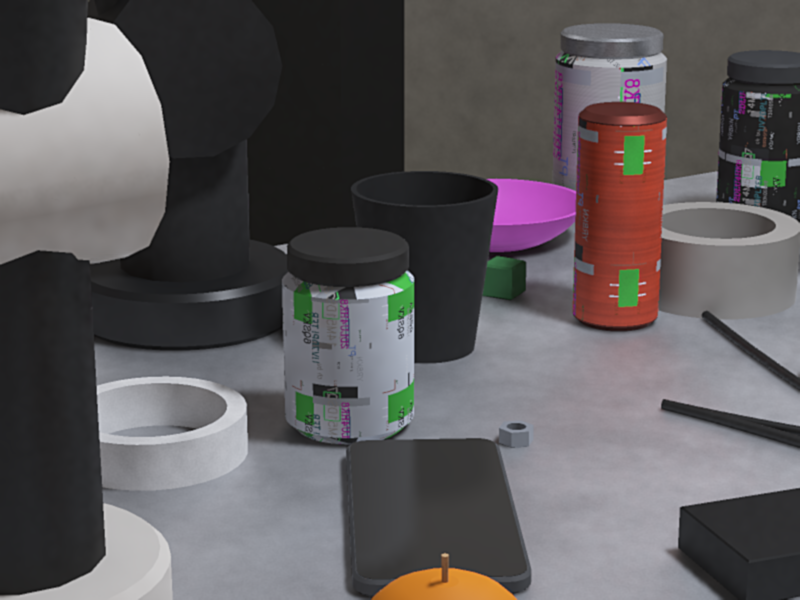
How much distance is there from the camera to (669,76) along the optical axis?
362.3 centimetres

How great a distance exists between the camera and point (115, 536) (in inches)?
29.00

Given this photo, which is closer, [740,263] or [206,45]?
[206,45]

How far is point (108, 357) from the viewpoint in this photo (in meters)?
1.052

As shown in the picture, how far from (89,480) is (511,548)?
19.6cm

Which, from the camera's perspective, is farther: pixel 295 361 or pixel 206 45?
pixel 206 45

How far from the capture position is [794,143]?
1.246 m

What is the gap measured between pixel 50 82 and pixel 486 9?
310.5cm

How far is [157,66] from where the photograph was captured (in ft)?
3.337

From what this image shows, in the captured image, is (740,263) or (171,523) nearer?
(171,523)

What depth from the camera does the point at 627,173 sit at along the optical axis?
41.81 inches

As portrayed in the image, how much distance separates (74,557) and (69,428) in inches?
2.11

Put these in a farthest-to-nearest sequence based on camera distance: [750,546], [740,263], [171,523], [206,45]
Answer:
[740,263]
[206,45]
[171,523]
[750,546]

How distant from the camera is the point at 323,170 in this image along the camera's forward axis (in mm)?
2690

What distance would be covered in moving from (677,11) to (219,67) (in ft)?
8.776

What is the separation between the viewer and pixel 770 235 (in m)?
1.126

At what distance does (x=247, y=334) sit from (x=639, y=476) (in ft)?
0.950

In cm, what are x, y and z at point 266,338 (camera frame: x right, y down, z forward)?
(-8.1, 2.3, 108.5)

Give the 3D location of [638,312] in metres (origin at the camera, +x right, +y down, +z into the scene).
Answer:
(0.146, 0.008, 1.091)

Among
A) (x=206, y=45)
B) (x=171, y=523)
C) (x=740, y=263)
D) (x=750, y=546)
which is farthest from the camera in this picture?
(x=740, y=263)

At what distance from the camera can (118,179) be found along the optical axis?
2.147ft

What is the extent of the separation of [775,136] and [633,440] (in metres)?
0.391

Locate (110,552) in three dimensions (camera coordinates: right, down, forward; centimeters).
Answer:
(-11.7, 10.2, 72.2)
